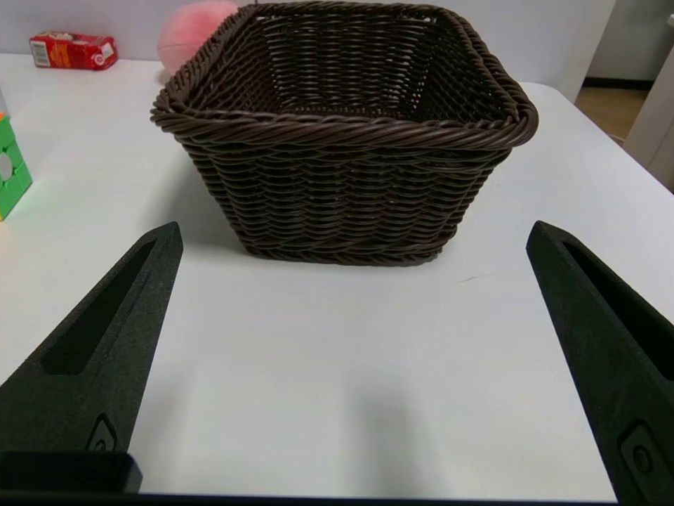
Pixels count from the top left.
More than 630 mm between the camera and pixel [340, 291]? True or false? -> false
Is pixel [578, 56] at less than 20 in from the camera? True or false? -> false
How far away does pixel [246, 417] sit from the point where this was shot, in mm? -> around 209 mm
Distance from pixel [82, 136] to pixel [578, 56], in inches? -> around 23.9 in
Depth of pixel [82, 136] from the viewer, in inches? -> around 16.5 in
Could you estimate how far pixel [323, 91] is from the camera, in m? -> around 0.472 m
